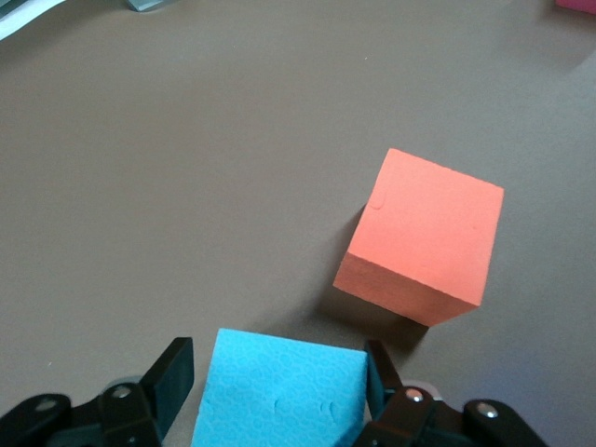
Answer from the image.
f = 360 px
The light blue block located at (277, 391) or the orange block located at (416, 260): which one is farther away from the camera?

The orange block

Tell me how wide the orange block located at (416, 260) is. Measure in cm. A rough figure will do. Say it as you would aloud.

Six centimetres

